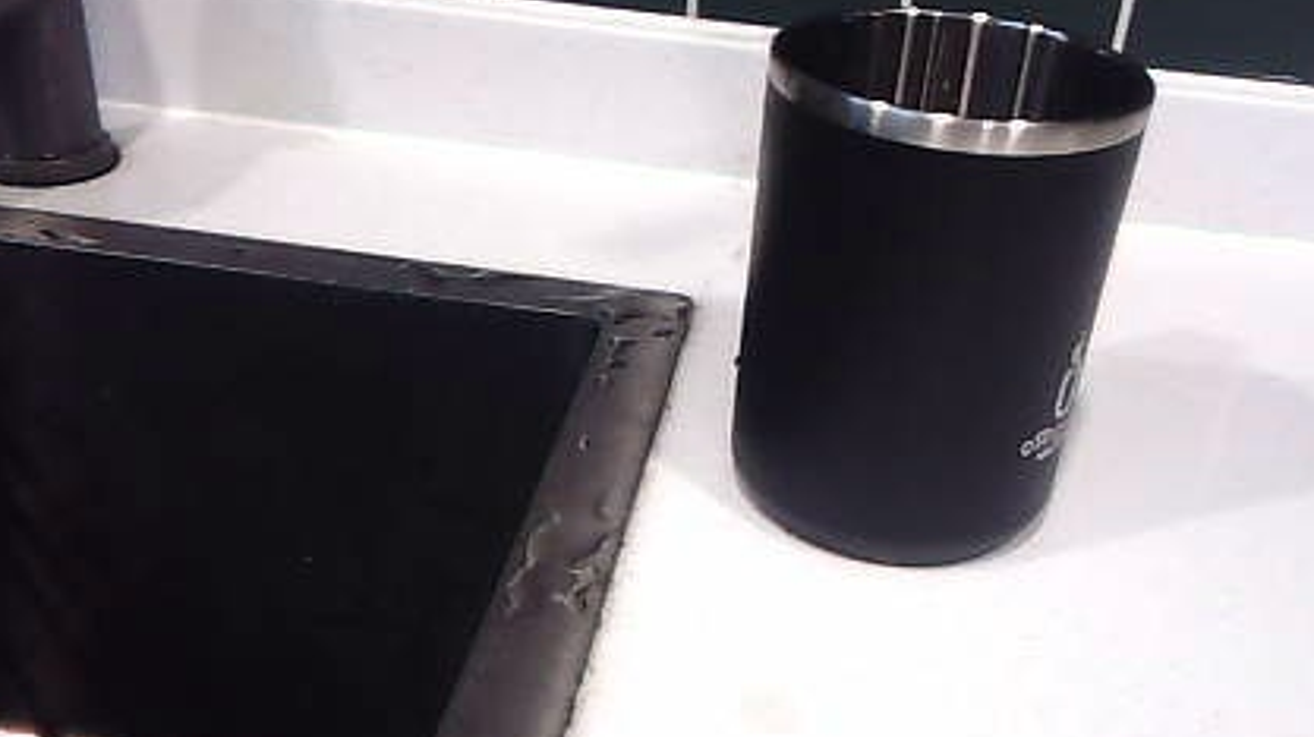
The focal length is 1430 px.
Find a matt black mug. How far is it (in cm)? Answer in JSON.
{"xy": [940, 294], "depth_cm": 30.3}
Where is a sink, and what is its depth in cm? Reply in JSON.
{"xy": [247, 499], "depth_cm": 48.0}
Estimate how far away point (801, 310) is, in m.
0.32
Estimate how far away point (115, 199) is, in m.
0.49
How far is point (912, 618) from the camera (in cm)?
33.0
